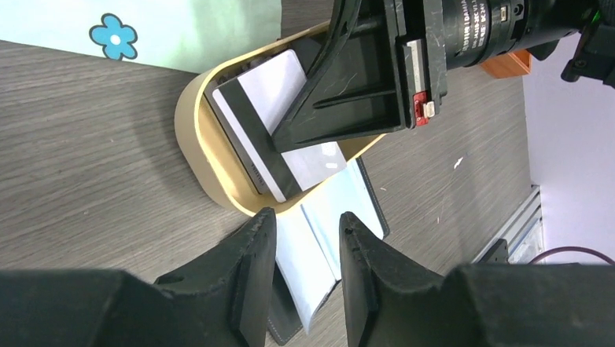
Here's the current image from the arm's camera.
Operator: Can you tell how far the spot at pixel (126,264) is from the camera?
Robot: It's 20.2 cm away.
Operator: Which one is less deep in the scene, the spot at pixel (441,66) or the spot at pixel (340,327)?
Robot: The nearer one is the spot at pixel (441,66).
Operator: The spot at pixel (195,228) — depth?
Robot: Roughly 22.8 cm.
